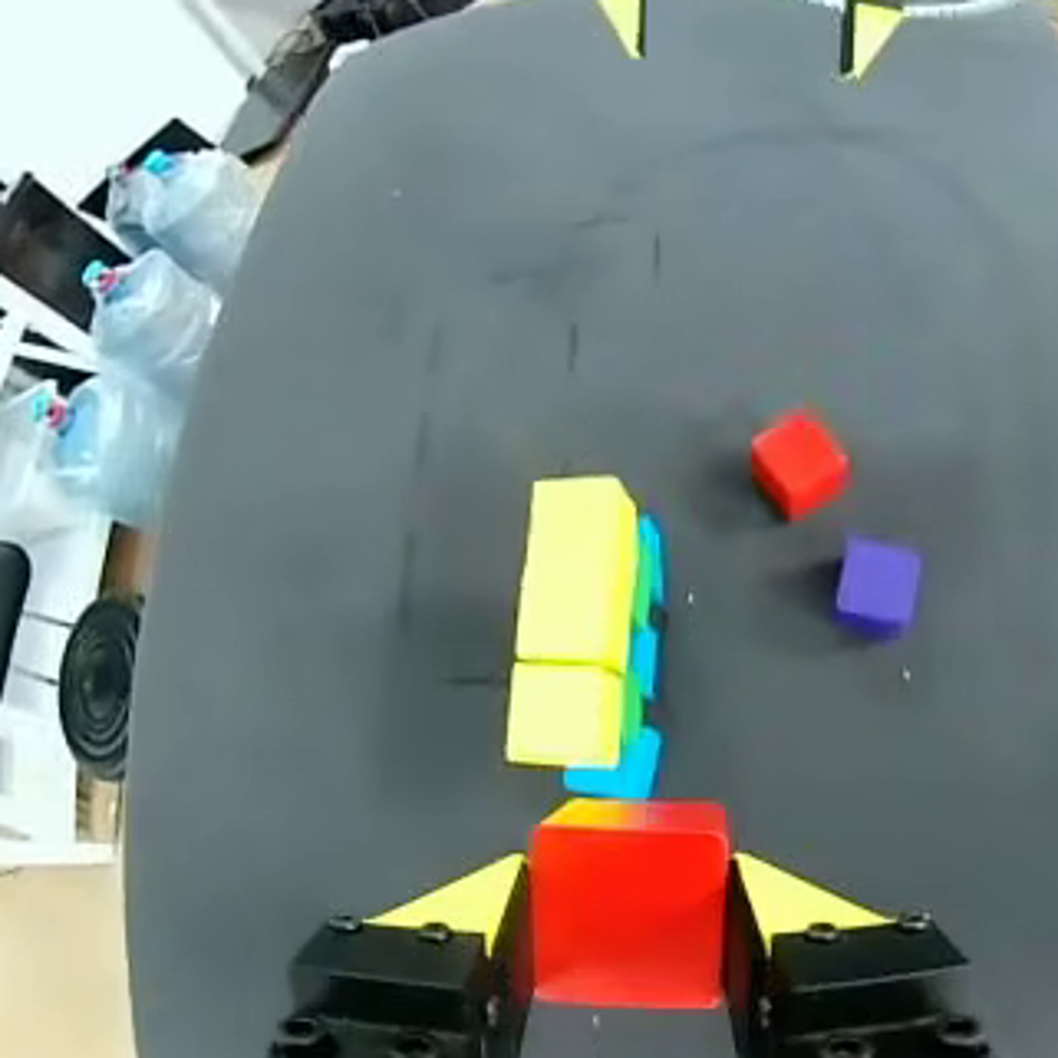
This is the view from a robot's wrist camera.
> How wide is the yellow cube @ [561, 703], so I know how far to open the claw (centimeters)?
roughly 3.6 cm
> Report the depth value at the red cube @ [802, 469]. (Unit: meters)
The depth is 0.279 m.
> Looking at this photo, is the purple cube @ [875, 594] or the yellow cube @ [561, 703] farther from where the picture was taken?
That's the purple cube.
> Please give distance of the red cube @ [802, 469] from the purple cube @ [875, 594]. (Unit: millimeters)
About 61 mm, straight-line.
